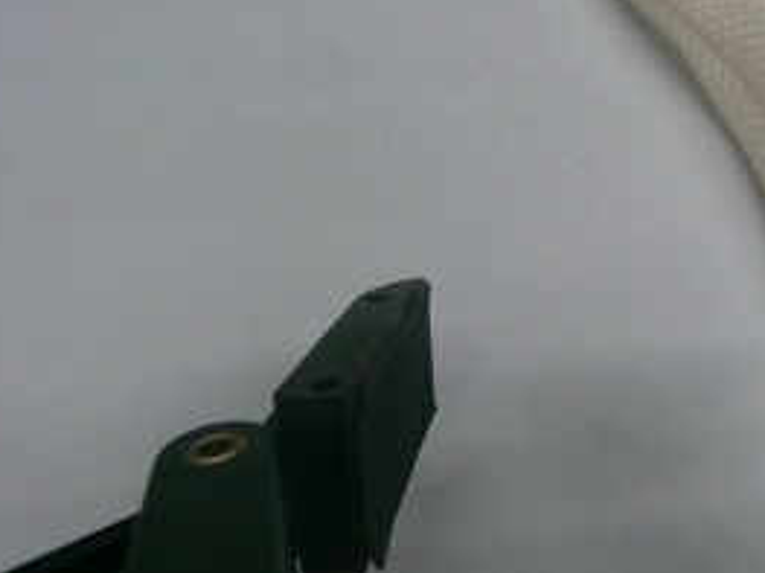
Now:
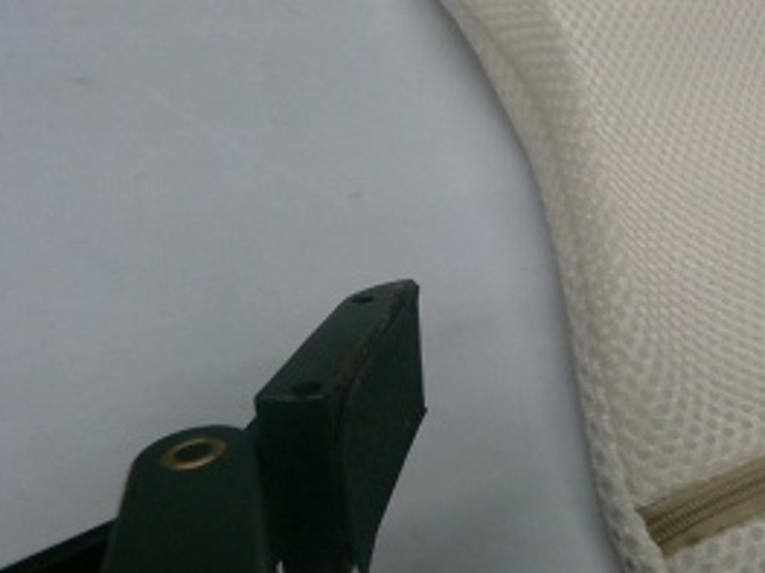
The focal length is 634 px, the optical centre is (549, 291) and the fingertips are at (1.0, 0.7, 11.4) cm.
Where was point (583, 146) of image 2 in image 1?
out of view
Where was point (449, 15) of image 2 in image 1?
[639, 12]
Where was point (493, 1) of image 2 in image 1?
out of view
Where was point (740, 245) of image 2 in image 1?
out of view
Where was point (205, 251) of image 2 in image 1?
[455, 196]
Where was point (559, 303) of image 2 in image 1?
out of view
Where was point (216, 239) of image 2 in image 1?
[463, 188]
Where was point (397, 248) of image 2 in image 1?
[625, 208]
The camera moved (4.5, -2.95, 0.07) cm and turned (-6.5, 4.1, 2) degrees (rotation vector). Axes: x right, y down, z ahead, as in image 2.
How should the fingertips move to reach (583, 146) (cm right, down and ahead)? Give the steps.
Same point in image 1: out of view, so can't triangulate
Depth by eye ≈ 17.7 cm
Right of the camera = (x - centre x) · depth / focal length = (583 - 549) · 17.7 / 634 = 0.9 cm
Down from the camera = (y - centre y) · depth / focal length = (146 - 291) · 17.7 / 634 = -4.0 cm
From the fingertips = (right, down, depth) - fingertips = (0.9, -4.0, 17.7) - (1.0, 0.7, 11.4) = (-0.1, -4.7, 6.3) cm
Between the fingers? no
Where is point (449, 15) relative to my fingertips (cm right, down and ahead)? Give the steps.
Same point in image 1: (639, 12)
Lens distortion: small
Without the rotation = (639, 12) rotated by (6.5, -4.1, -2) degrees = (585, -79)
Shift in x = 585 - 449 = 136 px
Pixels from centre = 585 - 549 = 36 px
Depth = (focal length · move right - pixels from centre · move ahead) / shift = (634 · 4.5 - 36 · 0.07) / 136 = (2853 - 2.52) / 136 = 2850.48 / 136 = 21.0 cm
Right of the camera = (x - centre x) · depth / focal length = (449 - 549) · 21.0 / 634 = -3.3 cm
Down from the camera = (y - centre y) · depth / focal length = (15 - 291) · 21.0 / 634 = -9.1 cm
From the fingertips = (right, down, depth) - fingertips = (-3.3, -9.1, 21.0) - (1.0, 0.7, 11.4) = (-4.3, -9.8, 9.6) cm
Between the fingers? no
